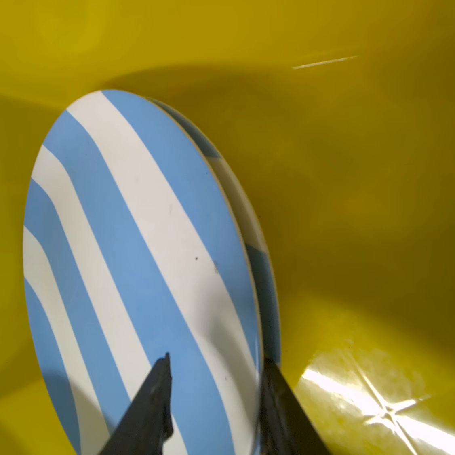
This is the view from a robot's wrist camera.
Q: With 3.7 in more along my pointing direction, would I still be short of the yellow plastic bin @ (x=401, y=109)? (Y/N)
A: N.
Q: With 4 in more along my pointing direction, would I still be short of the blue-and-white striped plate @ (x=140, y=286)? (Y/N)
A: N.
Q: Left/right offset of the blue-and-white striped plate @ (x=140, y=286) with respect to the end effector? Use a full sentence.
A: The side-to-side move that centers the gripper on the blue-and-white striped plate @ (x=140, y=286) is 3.3 cm left.
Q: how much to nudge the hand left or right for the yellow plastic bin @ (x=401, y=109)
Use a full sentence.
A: To line the gripper up with the yellow plastic bin @ (x=401, y=109), it needs to move 7.1 cm right.
